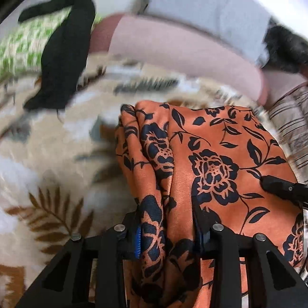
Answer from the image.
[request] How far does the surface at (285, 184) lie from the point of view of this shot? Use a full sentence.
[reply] Along the camera's viewing axis, the surface at (285, 184) is 10.0 centimetres out.
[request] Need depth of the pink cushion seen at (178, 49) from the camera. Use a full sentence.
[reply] The pink cushion seen at (178, 49) has a depth from the camera of 39.0 centimetres.
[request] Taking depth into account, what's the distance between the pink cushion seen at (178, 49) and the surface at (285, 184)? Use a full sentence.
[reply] The actual distance between the pink cushion seen at (178, 49) and the surface at (285, 184) is close to 48.0 centimetres.
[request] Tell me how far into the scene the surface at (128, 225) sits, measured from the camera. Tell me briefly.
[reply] The surface at (128, 225) is at a depth of 7.7 centimetres.
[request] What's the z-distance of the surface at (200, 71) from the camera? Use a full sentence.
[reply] The surface at (200, 71) lies at roughly 43.1 centimetres from the camera.
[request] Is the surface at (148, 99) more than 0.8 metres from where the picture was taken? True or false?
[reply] false
